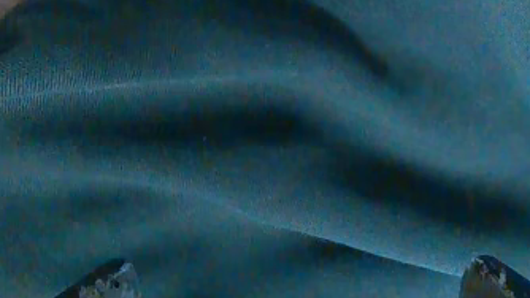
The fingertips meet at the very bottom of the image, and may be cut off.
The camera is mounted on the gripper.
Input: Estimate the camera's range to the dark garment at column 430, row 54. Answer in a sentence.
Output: Seen from the camera, the dark garment lies at a depth of 19.8 centimeters.
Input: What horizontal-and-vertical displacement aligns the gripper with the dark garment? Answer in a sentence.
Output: The sideways and vertical offset from the gripper's axis to the dark garment is 5.0 centimeters right and 0.2 centimeters up.
